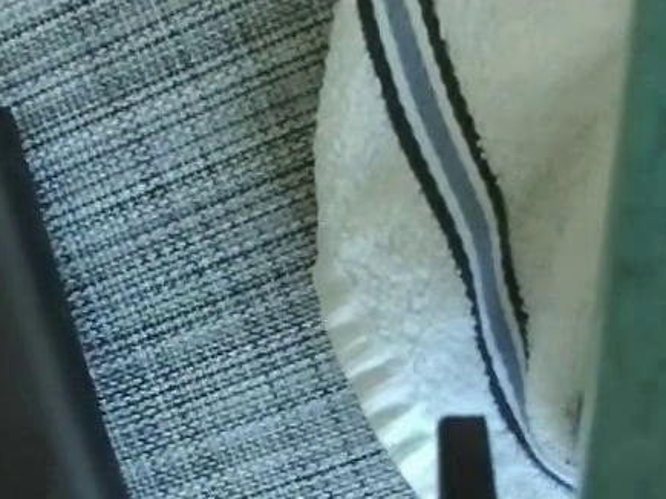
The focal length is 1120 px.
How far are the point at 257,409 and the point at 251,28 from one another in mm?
95

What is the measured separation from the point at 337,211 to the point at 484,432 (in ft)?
0.346

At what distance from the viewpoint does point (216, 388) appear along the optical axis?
0.292m

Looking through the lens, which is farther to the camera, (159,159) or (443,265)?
(159,159)

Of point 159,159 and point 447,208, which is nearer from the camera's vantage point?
point 447,208

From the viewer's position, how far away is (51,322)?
0.280m

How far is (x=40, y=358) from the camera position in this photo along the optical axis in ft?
0.911

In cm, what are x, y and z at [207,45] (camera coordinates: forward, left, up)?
(28.6, 3.0, 5.0)

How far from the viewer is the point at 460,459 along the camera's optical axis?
14.9 cm

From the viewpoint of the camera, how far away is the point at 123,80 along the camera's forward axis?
11.50 inches

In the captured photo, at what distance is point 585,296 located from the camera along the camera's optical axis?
242 millimetres

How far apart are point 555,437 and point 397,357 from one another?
0.041 metres

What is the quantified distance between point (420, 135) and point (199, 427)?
0.321ft

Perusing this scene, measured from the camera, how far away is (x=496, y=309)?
10.06 inches

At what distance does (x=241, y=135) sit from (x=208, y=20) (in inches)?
1.13

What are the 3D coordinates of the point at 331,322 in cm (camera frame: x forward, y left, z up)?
(25.6, 0.0, -1.7)

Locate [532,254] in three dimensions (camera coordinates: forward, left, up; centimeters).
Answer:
(25.7, -4.6, -0.1)

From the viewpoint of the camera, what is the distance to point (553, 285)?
0.823 ft

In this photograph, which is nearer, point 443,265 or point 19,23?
point 443,265

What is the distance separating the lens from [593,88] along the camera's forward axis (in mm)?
252

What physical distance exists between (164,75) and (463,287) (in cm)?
9.5
